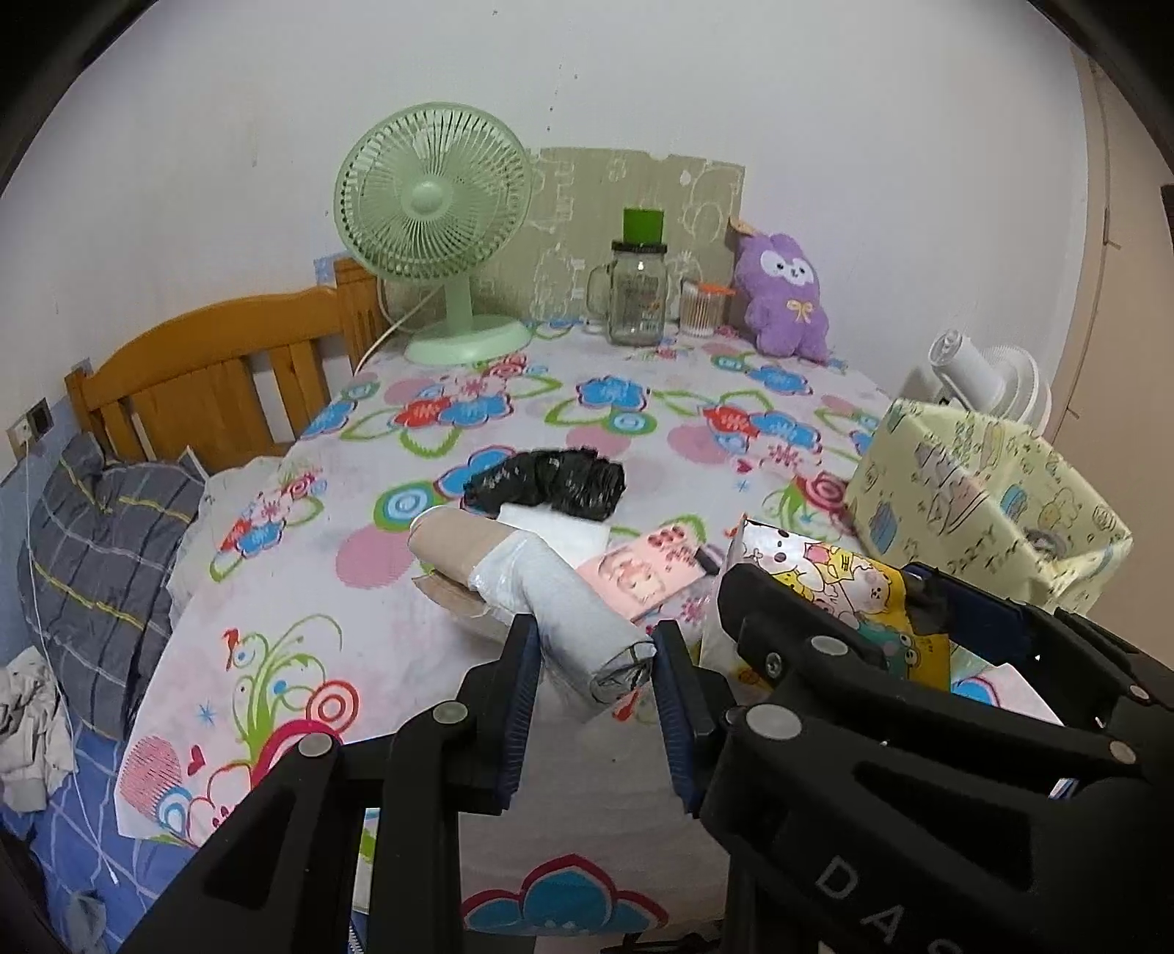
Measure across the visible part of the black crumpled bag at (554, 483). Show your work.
True size ≈ 10.1 cm
Edges: (468, 481), (625, 486)
Apparent size = √((625 − 468)² + (486 − 481)²) = 157 px
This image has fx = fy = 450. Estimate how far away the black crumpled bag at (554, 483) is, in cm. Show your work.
Depth = focal length × true size ÷ apparent size = 450 × 10.1 ÷ 157 = 28.9 cm
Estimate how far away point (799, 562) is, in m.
0.118
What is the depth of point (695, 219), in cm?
57.4
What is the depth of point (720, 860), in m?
0.133
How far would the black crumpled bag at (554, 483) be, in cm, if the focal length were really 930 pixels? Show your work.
Depth = focal length × true size ÷ apparent size = 930 × 10.1 ÷ 157 = 59.8 cm
